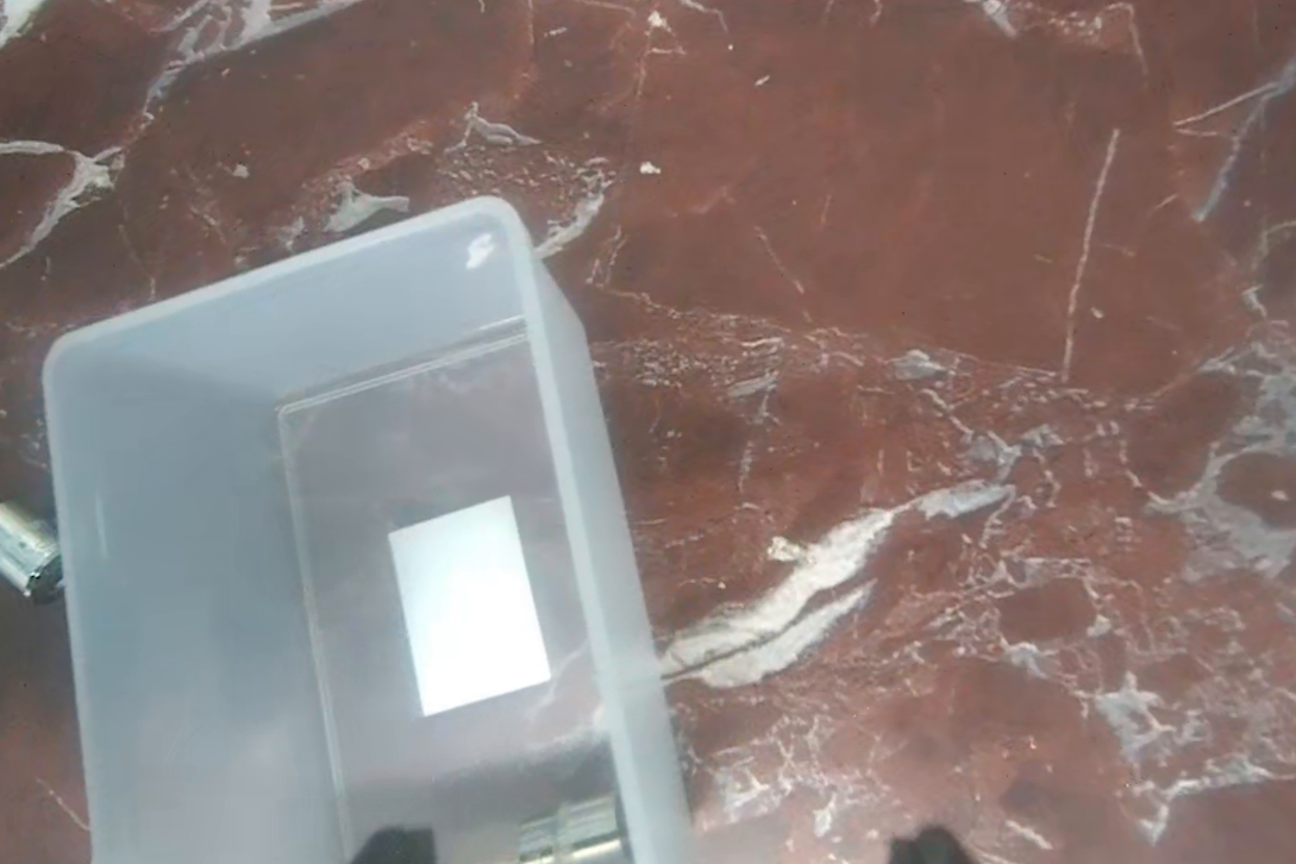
the plain white label camera distance (mm): 246
true width of the plain white label (mm): 35
